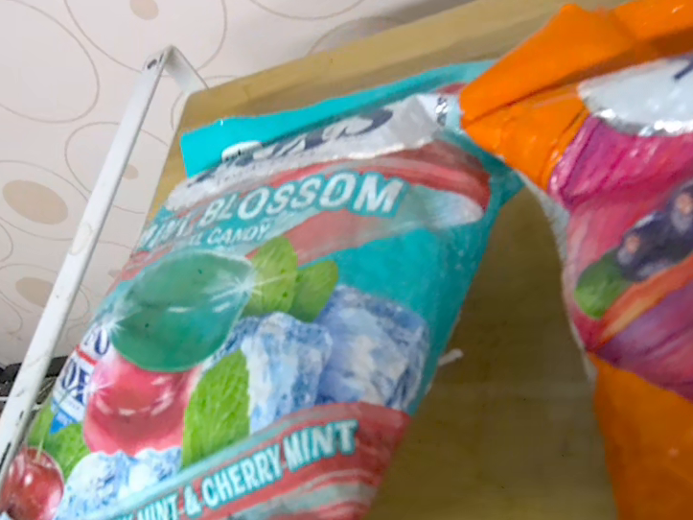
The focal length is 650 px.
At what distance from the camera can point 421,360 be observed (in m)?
0.122

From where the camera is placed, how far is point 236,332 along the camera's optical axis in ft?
0.416

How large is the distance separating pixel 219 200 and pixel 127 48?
0.317 metres

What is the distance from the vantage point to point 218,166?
0.591 ft

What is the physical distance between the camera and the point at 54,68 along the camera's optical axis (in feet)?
1.470

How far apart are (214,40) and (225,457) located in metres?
0.359

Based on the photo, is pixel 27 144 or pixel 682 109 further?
pixel 27 144

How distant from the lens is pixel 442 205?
13.8 cm

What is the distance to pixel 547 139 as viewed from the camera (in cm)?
13.0

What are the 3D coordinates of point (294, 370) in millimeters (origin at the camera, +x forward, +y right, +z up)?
(116, -10, -19)

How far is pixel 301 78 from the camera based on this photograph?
255mm

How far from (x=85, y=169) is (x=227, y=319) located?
45.3cm

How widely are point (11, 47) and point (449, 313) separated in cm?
42.3

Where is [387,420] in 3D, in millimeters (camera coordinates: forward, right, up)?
(112, 7, -27)

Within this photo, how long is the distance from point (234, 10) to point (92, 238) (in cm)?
23.2

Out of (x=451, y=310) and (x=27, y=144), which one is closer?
(x=451, y=310)

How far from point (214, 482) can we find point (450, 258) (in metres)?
0.062

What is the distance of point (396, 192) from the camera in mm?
141

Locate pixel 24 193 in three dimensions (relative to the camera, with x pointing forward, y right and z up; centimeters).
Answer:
(56.0, -29.1, 5.5)

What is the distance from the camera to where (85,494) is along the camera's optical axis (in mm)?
122
